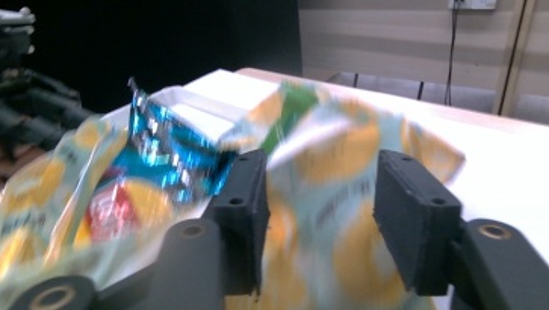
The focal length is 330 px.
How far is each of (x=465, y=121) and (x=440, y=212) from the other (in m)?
0.495

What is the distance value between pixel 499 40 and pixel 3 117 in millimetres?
1564

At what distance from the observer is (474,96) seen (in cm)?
144.0

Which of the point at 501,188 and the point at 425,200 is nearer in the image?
the point at 425,200

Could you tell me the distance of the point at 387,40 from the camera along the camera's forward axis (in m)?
1.563

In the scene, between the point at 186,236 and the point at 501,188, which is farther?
the point at 501,188

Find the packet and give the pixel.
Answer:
(161, 144)

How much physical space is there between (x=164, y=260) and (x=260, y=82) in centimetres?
69.9

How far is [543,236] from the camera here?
0.283m

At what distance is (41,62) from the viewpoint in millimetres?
1091

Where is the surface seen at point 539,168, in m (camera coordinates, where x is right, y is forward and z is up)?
(0.303, 0.356, -0.016)

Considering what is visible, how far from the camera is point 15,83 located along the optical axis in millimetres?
288

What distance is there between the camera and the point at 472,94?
4.718 feet

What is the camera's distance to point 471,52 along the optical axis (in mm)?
1351

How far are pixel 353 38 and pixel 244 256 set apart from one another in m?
1.774

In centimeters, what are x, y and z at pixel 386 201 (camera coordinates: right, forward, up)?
(3.3, 9.4, -1.4)

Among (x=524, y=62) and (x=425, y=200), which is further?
(x=524, y=62)

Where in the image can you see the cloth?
(344,147)

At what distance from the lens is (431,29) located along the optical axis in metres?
1.401
